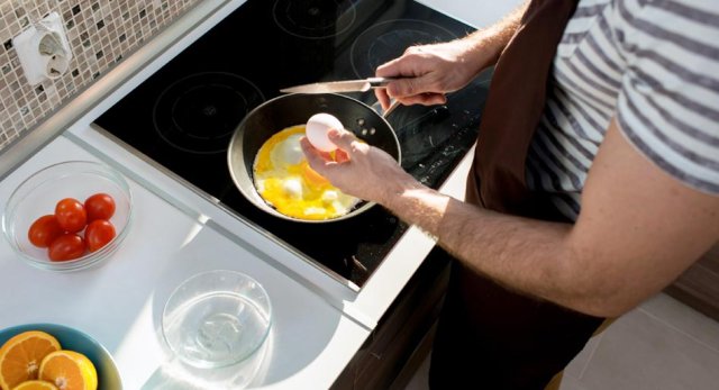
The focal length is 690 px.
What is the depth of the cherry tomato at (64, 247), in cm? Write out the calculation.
Endpoints: (47, 248), (86, 248)
Real span ≈ 5.5 cm
Span in the image = 86 - 47 = 39 px
Depth = focal length * real span / span in the image = 690 * 5.5 / 39 = 97.3 cm
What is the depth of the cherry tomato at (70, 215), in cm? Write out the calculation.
Endpoints: (70, 197), (70, 233)
Real span ≈ 5.1 cm
Span in the image = 233 - 197 = 36 px
Depth = focal length * real span / span in the image = 690 * 5.1 / 36 = 97.7 cm
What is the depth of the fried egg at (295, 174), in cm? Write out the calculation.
Endpoints: (272, 135), (335, 219)
Real span ≈ 16.9 cm
Span in the image = sqrt((335 - 272)^2 + (219 - 135)^2) = 105 px
Depth = focal length * real span / span in the image = 690 * 16.9 / 105 = 111.1 cm
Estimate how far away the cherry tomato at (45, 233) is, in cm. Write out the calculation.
Endpoints: (30, 243), (56, 218)
Real span ≈ 5.2 cm
Span in the image = sqrt((56 - 30)^2 + (243 - 218)^2) = 36 px
Depth = focal length * real span / span in the image = 690 * 5.2 / 36 = 99.7 cm
